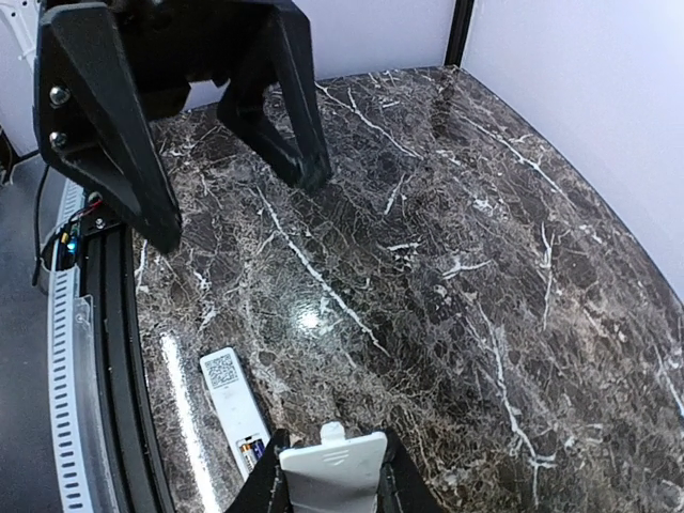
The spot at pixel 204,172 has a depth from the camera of 50.0 centimetres.
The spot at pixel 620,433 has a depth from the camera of 28.8 centimetres.
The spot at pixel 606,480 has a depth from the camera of 26.0 centimetres.
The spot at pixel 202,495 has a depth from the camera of 26.6 centimetres.
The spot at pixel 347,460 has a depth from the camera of 7.4 centimetres.
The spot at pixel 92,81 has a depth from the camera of 7.5 centimetres.
